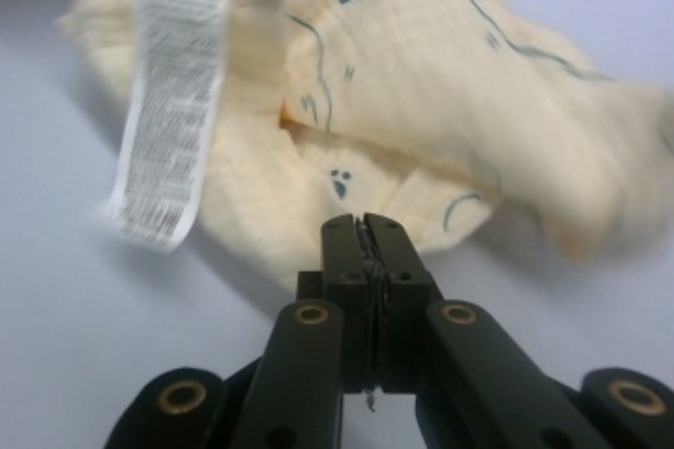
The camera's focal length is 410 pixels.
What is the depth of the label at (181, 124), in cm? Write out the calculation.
Physical size: about 3.2 cm
Edge pixels: (129, 116), (210, 129)
Size in pixels = sqrt((210 - 129)^2 + (129 - 116)^2) = 82 px
Depth = focal length * physical size / size in pixels = 410 * 3.2 / 82 = 16.0 cm
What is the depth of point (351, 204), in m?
0.16
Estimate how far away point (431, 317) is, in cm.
7.1
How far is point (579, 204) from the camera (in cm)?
13.5
